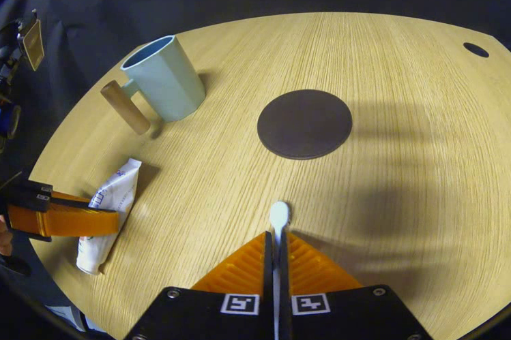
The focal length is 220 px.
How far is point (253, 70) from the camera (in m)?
0.268
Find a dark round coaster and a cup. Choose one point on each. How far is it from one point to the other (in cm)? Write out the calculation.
Dark round coaster: at (305, 119), depth ≈ 19.2 cm
Cup: at (159, 70), depth ≈ 18.3 cm
Offset across the image ≈ 15.2 cm
Depth offset = 19.2 − 18.3 = 0.9 cm
Straight-line distance = √(offset across the image² + depth offset²) = √(15.2² + 0.9²) = 15.2 cm
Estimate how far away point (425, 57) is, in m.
0.219
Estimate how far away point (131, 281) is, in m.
0.123
